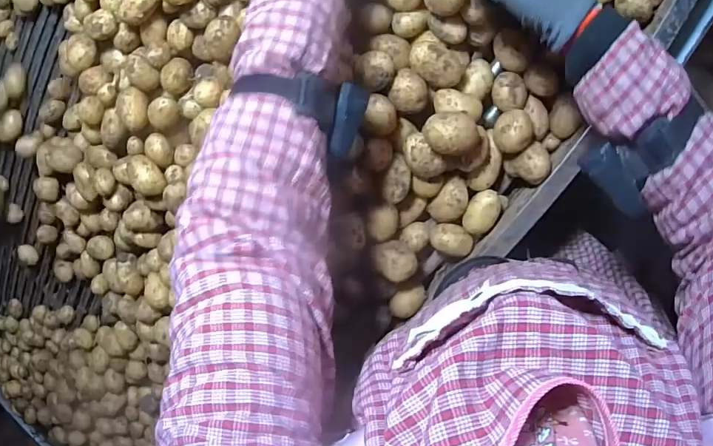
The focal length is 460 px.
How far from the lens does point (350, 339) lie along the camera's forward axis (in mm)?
608

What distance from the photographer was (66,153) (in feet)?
2.046

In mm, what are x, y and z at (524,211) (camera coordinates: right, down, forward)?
(199, -11, 515)

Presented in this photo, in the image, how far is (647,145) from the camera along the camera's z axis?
29.2 centimetres

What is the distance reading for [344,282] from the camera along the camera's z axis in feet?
1.874

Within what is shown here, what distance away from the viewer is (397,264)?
0.531 meters

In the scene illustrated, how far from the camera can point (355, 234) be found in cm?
54.0

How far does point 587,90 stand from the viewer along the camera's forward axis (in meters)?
0.310

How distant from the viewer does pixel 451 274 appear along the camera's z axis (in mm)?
531

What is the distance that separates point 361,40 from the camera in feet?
1.597

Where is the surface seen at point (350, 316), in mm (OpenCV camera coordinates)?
(-7, 123, 595)
